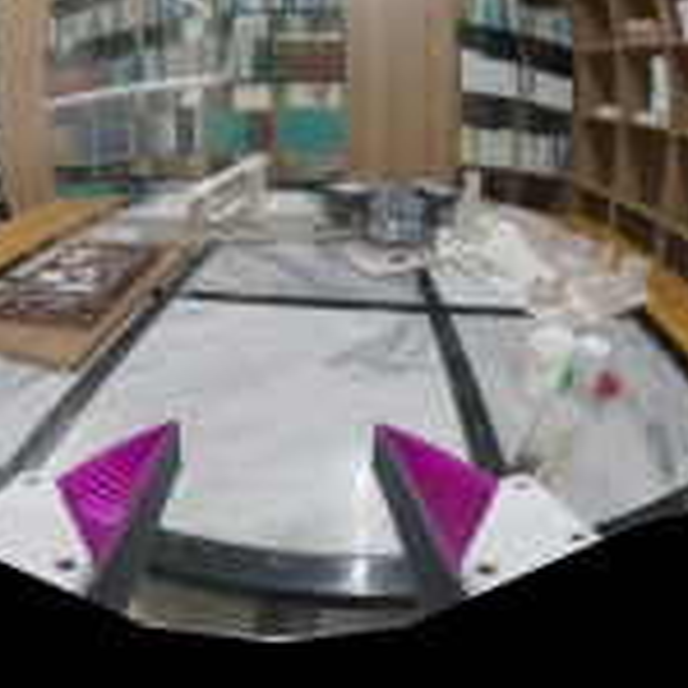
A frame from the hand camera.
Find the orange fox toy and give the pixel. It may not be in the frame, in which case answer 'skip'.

skip

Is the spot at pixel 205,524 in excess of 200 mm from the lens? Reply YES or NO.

YES

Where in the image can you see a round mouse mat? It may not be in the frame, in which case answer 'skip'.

skip

